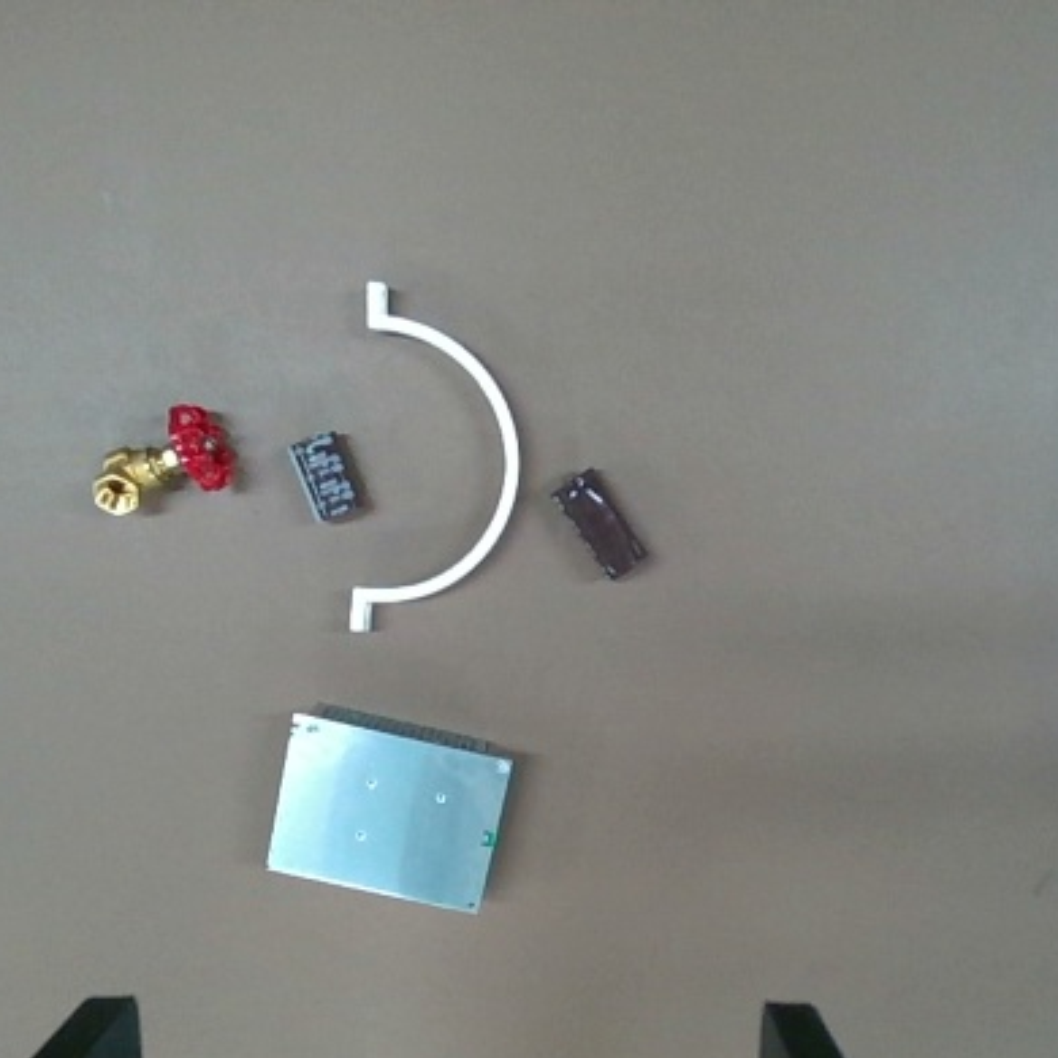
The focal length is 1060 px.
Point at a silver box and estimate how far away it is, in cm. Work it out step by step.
Position in the image: (389, 807)
Edges: (284, 785), (496, 830)
Apparent size = √((496 - 284)² + (830 - 785)²) = 217 px
Physical size ≈ 12.8 cm
Depth = focal length × physical size / apparent size = 1060 × 12.8 / 217 = 62.5 cm
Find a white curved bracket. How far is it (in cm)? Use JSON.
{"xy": [383, 324], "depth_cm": 59.2}
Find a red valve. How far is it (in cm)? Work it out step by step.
Position in the image: (196, 435)
Edges: (182, 406), (222, 486)
Apparent size = √((222 - 182)² + (486 - 406)²) = 89 px
Physical size ≈ 4.9 cm
Depth = focal length × physical size / apparent size = 1060 × 4.9 / 89 = 58.4 cm
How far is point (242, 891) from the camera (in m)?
0.671
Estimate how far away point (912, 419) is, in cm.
61.4
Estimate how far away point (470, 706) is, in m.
0.648
